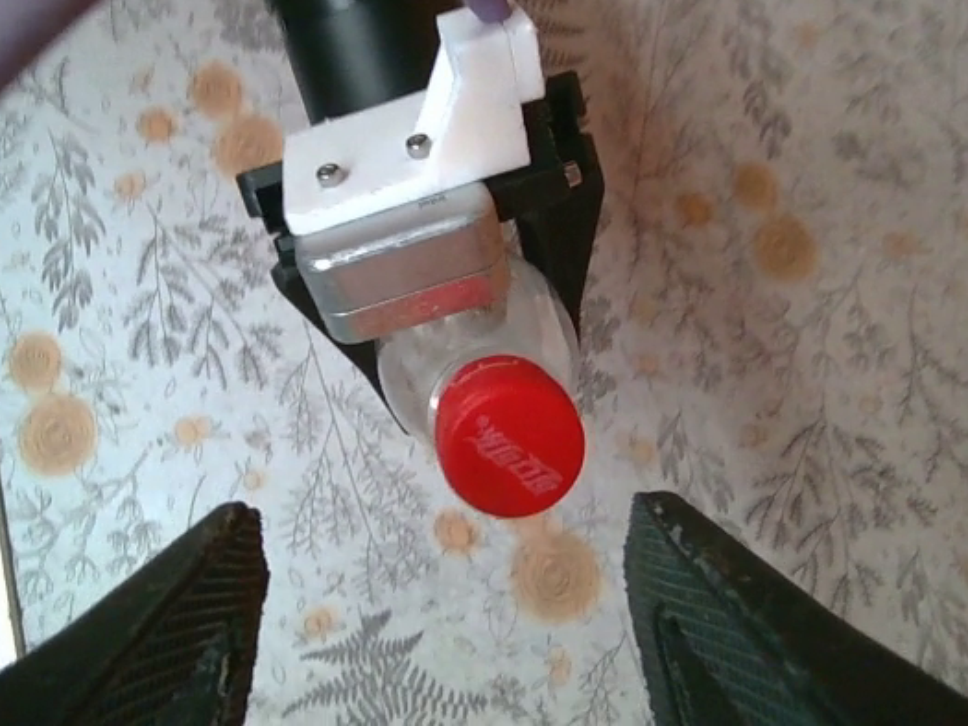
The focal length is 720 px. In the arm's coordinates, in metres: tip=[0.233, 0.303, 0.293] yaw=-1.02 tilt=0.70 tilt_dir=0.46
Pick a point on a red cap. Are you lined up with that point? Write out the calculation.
Red cap: pixel (509, 432)
Going straight down, the gripper lands at: (402, 476)
Gap right in the picture ~ 0.016 m
Gap up in the picture ~ 0.015 m
Picture right, in the arm's axes = (cos(yaw), sin(yaw)) = (cos(-1.02), sin(-1.02)) = (0.523, -0.852)
Picture up, in the arm's axes = (-sin(yaw), cos(yaw)) = (0.852, 0.523)
Move = gap right * picture right + gap up * picture up = 0.016 * (0.523, -0.852) + 0.015 * (0.852, 0.523) = (0.021, -0.006) m
Target = tip + move = (0.233, 0.303) + (0.021, -0.006) = (0.254, 0.297) m
Length of the move = sqrt(0.021**2 + (-0.006)**2) = 0.022 m
Lined up (within 0.02 m)? 0.022 >= 0.02, so no
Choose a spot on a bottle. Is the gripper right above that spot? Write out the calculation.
Bottle: pixel (480, 380)
Going straight down, the gripper lands at: (402, 476)
Gap right in the picture ~ 0.011 m
Gap up in the picture ~ 0.025 m
Picture right, in the arm's axes = (cos(yaw), sin(yaw)) = (cos(-1.02), sin(-1.02)) = (0.523, -0.852)
Picture up, in the arm's axes = (-sin(yaw), cos(yaw)) = (0.852, 0.523)
Move = gap right * picture right + gap up * picture up = 0.011 * (0.523, -0.852) + 0.025 * (0.852, 0.523) = (0.027, 0.004) m
Target = tip + move = (0.233, 0.303) + (0.027, 0.004) = (0.260, 0.307) m
Length of the move = sqrt(0.027**2 + 0.004**2) = 0.027 m
Lined up (within 0.02 m)? 0.027 >= 0.02, so no
